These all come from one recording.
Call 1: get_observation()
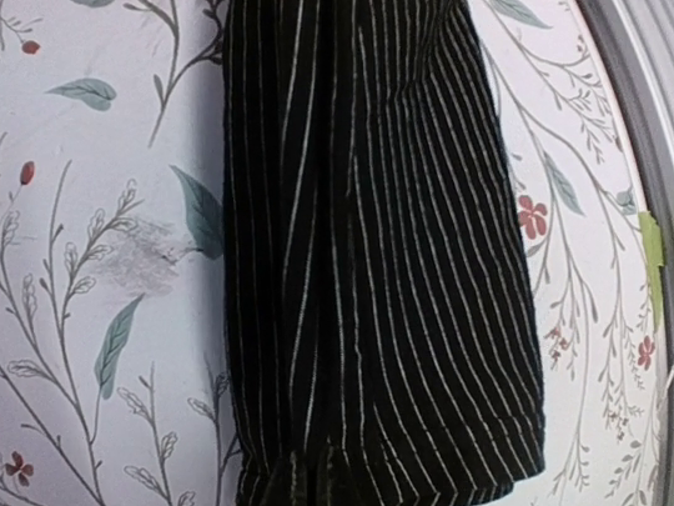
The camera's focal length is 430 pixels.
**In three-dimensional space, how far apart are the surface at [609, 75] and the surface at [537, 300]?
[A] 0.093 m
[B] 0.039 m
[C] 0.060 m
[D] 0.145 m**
[D]

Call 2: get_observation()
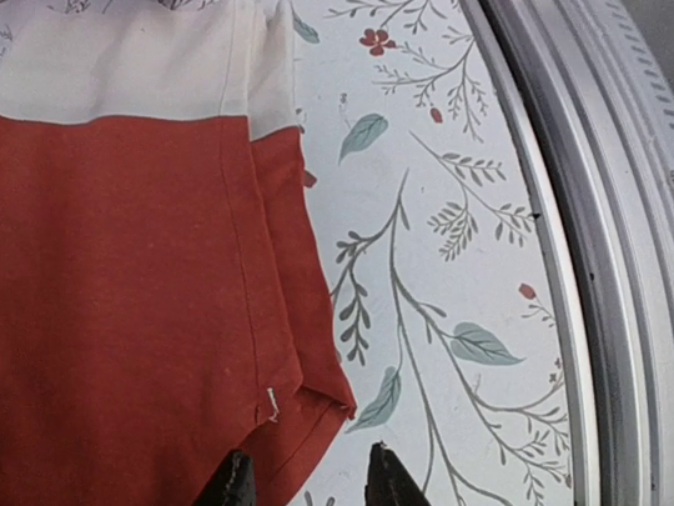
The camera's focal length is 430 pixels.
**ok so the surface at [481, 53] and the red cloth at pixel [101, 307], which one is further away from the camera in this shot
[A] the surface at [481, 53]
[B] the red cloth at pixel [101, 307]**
[A]

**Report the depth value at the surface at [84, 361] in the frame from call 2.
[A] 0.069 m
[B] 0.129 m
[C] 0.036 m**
[B]

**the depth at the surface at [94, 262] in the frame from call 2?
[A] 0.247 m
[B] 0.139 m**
[B]

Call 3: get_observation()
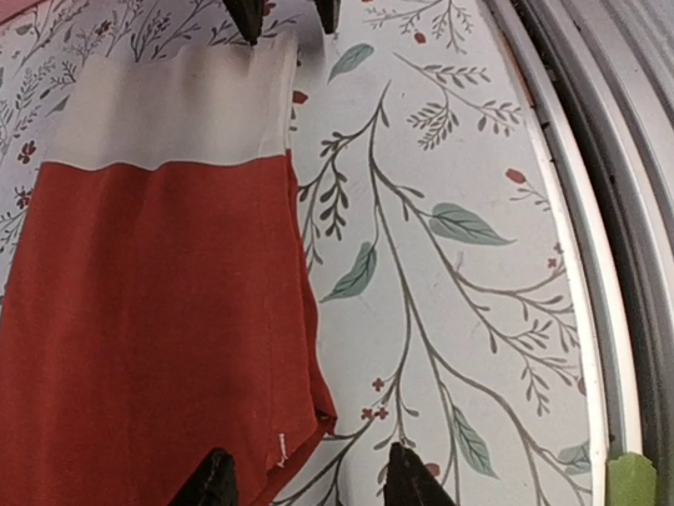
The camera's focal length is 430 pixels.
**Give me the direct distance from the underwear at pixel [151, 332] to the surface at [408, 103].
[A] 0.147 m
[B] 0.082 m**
[A]

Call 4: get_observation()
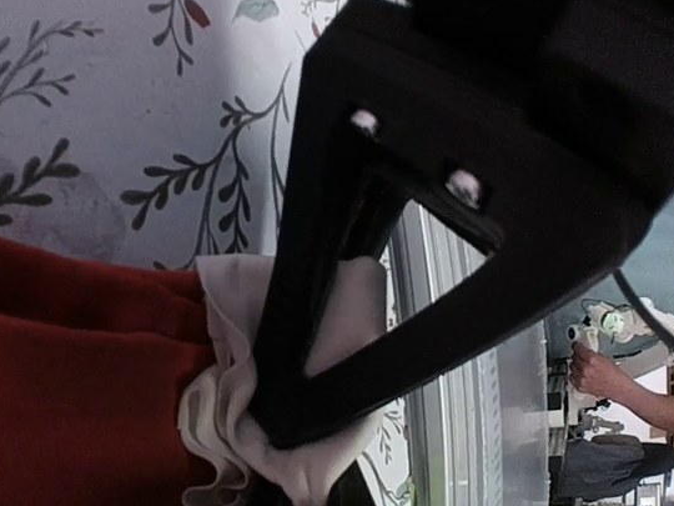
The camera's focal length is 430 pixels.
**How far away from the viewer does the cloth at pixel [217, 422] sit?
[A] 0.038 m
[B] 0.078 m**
[B]

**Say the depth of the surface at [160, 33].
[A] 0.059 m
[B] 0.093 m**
[B]

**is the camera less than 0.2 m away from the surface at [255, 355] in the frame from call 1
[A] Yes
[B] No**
[A]

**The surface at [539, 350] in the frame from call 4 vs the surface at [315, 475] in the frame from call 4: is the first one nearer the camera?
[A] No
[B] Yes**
[A]

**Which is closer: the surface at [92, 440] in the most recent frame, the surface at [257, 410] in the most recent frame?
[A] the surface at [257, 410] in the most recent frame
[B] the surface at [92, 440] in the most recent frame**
[B]

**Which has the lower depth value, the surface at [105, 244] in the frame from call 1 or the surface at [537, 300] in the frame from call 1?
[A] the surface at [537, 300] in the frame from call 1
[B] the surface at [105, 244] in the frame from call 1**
[B]

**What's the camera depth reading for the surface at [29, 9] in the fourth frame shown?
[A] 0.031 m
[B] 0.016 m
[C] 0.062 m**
[C]

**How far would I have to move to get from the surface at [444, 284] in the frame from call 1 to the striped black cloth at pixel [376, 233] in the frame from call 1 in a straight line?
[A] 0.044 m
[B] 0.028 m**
[B]

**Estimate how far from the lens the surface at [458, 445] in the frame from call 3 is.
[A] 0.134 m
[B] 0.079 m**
[A]

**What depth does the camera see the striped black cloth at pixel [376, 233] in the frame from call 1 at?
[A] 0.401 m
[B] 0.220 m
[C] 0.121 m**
[C]

